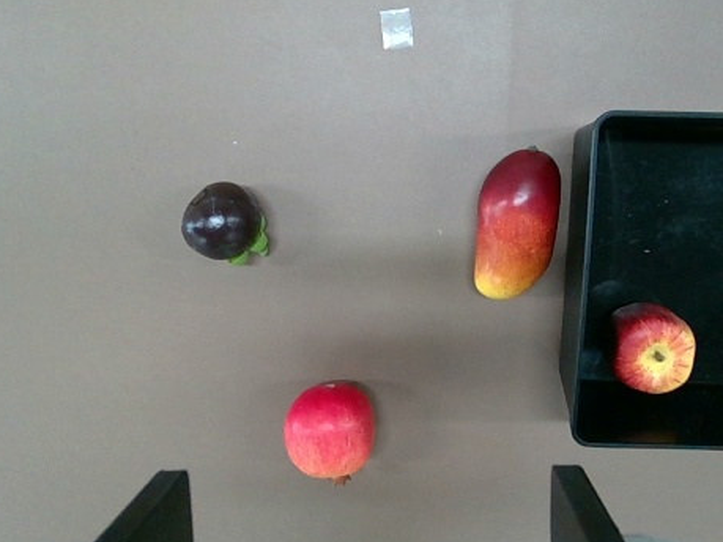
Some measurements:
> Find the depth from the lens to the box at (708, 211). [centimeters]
47.9 centimeters
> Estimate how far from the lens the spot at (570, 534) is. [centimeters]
12.9 centimeters
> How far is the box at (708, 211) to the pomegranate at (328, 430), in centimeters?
35.8 centimeters
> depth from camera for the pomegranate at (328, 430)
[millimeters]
496 millimeters
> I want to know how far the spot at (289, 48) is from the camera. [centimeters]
49.2 centimeters
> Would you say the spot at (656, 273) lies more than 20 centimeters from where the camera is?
yes
